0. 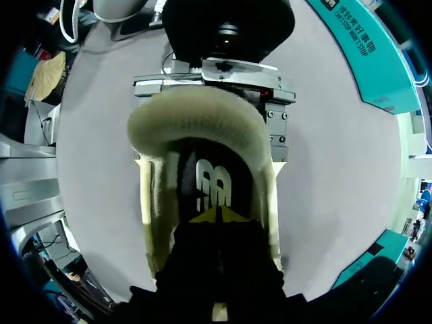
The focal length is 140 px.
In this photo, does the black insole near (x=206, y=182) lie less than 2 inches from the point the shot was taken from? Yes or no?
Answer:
no
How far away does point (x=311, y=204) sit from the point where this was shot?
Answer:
Its depth is about 6.0 inches.
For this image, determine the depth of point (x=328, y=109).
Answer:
Roughly 6.0 inches from the viewpoint.
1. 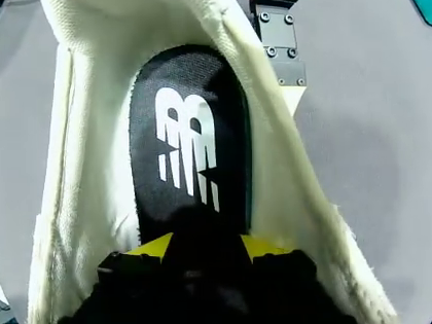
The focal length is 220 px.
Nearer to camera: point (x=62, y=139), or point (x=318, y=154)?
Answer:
Point (x=62, y=139), I think.
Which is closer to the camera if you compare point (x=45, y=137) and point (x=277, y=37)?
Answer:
Point (x=277, y=37), I think.
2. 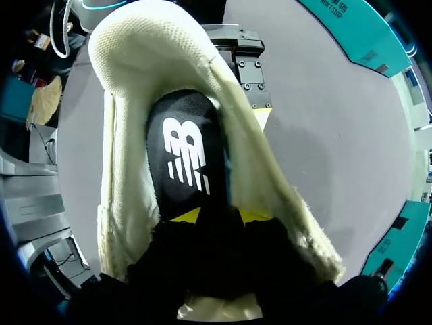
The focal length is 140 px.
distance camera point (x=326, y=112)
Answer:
Roughly 5.2 inches.
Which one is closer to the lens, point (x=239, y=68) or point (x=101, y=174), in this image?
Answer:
The closer one is point (x=239, y=68).
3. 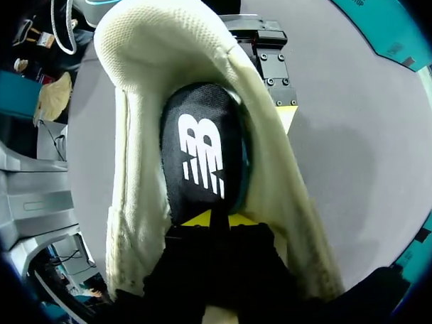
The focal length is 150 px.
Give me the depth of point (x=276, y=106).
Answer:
Estimated at 3.5 inches.
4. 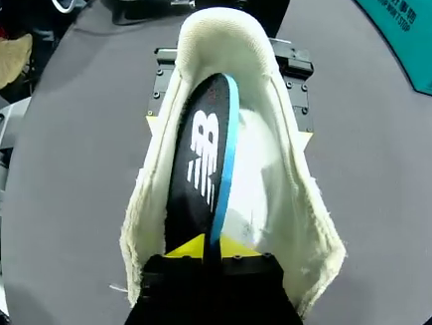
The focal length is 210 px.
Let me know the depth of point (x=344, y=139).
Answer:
About 7.2 inches from the camera.
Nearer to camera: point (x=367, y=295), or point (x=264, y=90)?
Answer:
Point (x=264, y=90) is closer.
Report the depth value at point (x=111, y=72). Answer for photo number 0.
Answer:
Estimated at 5.8 inches.
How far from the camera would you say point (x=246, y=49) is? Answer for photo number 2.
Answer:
Roughly 3.5 inches.
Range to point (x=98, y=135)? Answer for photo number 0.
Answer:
It's roughly 5.8 inches from the lens.
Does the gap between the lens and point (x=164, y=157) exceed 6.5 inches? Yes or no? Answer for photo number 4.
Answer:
no
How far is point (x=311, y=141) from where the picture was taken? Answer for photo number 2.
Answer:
Estimated at 5.2 inches.
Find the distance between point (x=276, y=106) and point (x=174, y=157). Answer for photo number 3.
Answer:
The distance is about 3.0 inches.
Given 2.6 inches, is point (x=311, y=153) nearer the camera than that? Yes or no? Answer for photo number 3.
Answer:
no
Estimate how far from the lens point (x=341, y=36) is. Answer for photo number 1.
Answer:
Maybe 5.3 inches.
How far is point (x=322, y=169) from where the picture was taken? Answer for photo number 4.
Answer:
Roughly 6.9 inches from the viewpoint.
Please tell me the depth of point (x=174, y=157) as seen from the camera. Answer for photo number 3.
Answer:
The depth is 3.9 inches.
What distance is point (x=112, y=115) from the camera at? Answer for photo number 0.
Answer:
Roughly 5.8 inches from the viewpoint.
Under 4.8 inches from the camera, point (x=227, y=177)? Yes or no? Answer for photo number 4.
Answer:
yes
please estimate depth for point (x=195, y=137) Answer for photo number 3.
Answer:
Depth: 3.8 inches.
